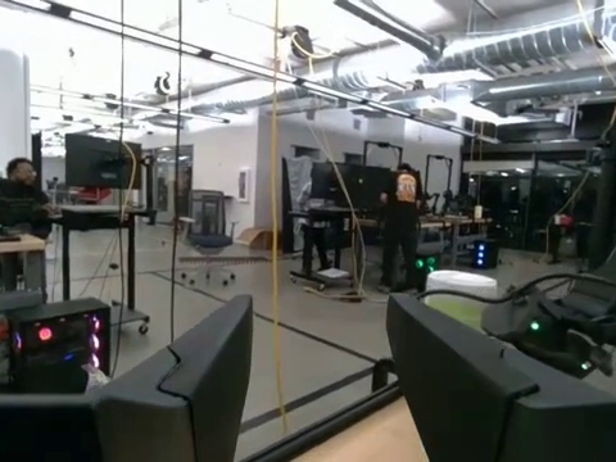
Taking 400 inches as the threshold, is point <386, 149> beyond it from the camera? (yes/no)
no
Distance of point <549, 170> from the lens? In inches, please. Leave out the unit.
214
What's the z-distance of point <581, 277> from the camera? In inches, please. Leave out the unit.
21
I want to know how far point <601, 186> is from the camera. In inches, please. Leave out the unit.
47
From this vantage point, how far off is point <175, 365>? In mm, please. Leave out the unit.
65
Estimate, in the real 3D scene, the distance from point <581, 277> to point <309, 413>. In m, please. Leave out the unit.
1.94
